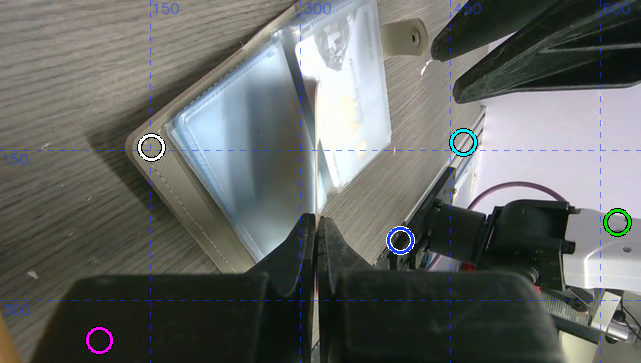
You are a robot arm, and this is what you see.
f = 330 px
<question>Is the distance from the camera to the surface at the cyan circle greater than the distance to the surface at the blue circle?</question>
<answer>yes</answer>
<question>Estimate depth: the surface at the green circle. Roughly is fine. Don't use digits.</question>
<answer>thirty centimetres</answer>
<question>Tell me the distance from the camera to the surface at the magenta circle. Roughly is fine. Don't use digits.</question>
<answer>three centimetres</answer>
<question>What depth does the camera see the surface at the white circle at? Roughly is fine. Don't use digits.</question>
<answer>ten centimetres</answer>
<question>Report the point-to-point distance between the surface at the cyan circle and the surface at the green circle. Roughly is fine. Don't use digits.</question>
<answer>twenty-four centimetres</answer>
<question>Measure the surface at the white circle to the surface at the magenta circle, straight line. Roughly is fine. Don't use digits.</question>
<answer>eight centimetres</answer>
